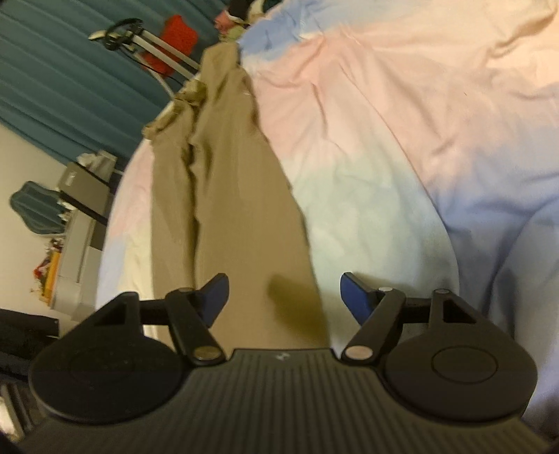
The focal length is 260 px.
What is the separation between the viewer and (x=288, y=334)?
165 mm

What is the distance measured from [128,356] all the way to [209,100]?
0.448m

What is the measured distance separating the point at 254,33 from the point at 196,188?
15.69 inches

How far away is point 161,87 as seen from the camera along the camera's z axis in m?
1.491

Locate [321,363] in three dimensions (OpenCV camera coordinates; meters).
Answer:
(0.009, 0.035, 0.055)

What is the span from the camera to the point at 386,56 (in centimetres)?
19.8

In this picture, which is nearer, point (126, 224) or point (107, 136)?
point (126, 224)

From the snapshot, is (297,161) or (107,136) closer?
(297,161)

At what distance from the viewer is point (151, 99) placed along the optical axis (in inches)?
60.53

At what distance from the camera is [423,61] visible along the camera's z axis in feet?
0.547

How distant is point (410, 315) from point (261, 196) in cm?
18.1

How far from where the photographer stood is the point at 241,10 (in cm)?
95.1

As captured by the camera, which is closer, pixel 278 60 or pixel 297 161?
pixel 297 161

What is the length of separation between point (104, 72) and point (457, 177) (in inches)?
79.30

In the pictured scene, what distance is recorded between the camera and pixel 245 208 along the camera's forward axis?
9.74 inches

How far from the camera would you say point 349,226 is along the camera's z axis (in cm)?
17.0

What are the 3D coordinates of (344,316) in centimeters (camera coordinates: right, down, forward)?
(3.7, 6.2, 15.1)
